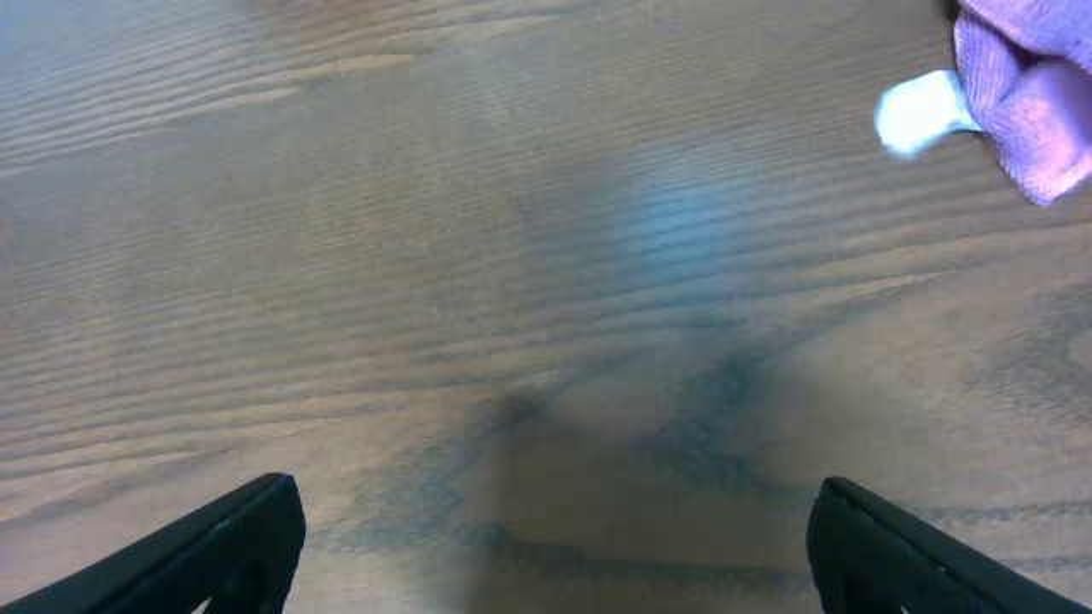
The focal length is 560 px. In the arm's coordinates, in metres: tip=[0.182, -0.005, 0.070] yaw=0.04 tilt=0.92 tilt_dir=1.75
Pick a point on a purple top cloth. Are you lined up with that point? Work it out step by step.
Purple top cloth: pixel (1021, 36)
Going straight down, the gripper lands at: (592, 536)
Error right in the picture ≈ 0.168 m
Error up in the picture ≈ 0.173 m
Picture right, in the arm's axes = (cos(yaw), sin(yaw)) = (cos(0.04), sin(0.04)) = (0.999, 0.040)
Picture up, in the arm's axes = (-sin(yaw), cos(yaw)) = (-0.040, 0.999)
Move = error right × picture right + error up × picture up = 0.168 × (0.999, 0.040) + 0.173 × (-0.040, 0.999) = (0.161, 0.180) m
Goal = tip + move = (0.182, -0.005) + (0.161, 0.180) = (0.343, 0.175) m
Length of the move = √(0.161² + 0.180²) = 0.241 m
Lined up (within 0.02 m)? 0.241 ≥ 0.02, so no
